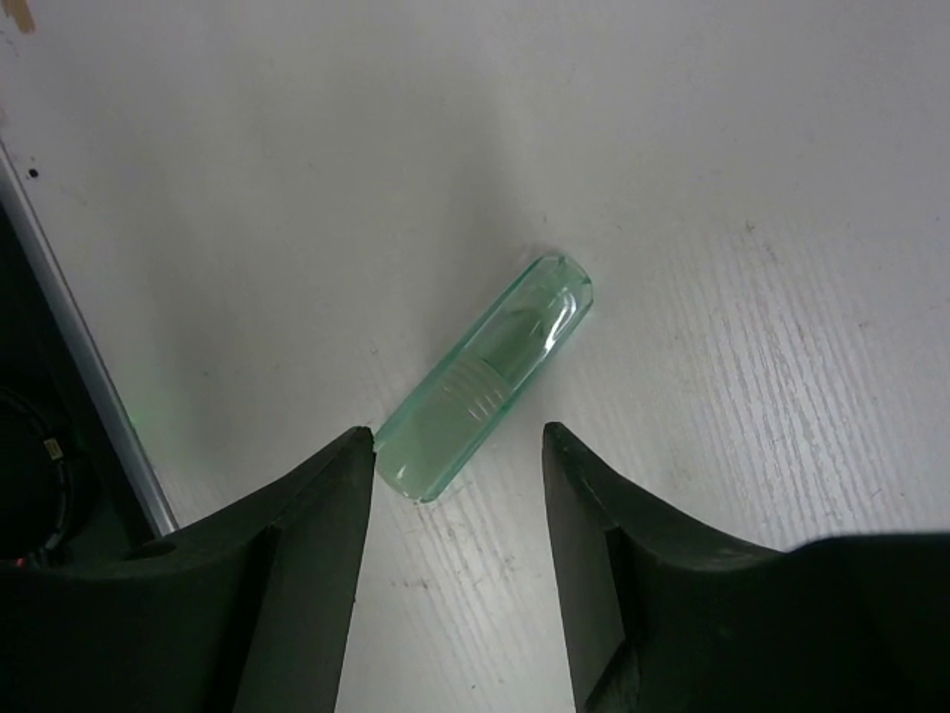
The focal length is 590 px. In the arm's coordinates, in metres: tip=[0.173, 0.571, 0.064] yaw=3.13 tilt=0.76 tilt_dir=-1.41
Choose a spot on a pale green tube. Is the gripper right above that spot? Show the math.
Pale green tube: pixel (460, 401)
Going straight down, the gripper lands at: (471, 419)
Gap right in the picture ~ -0.003 m
Gap up in the picture ~ 0.005 m
Picture right, in the arm's axes = (cos(yaw), sin(yaw)) = (cos(3.13), sin(3.13)) = (-1.000, 0.012)
Picture up, in the arm's axes = (-sin(yaw), cos(yaw)) = (-0.012, -1.000)
Move = gap right * picture right + gap up * picture up = -0.003 * (-1.000, 0.012) + 0.005 * (-0.012, -1.000) = (0.003, -0.005) m
Target = tip + move = (0.173, 0.571) + (0.003, -0.005) = (0.176, 0.566) m
Length of the move = sqrt(0.003**2 + (-0.005)**2) = 0.006 m
Lined up (within 0.02 m)? 0.006 < 0.02, so yes
